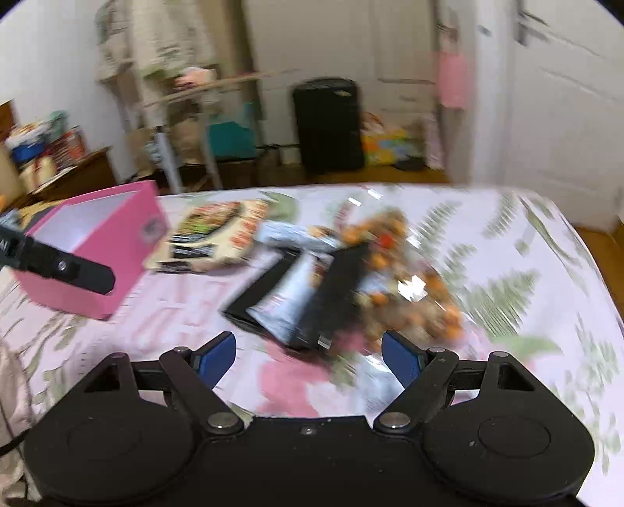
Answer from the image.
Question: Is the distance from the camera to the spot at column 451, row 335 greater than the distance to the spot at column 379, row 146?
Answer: Nope

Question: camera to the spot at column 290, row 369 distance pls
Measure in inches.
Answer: 9.7 inches

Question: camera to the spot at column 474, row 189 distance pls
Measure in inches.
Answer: 18.0 inches

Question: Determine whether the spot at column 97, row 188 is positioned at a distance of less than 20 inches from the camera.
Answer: Nope

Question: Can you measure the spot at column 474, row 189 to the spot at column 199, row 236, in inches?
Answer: 18.6 inches

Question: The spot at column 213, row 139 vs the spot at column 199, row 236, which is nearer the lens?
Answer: The spot at column 199, row 236

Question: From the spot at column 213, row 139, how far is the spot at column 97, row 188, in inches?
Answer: 26.6 inches

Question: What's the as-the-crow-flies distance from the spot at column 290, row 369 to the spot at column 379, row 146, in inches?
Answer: 63.6 inches

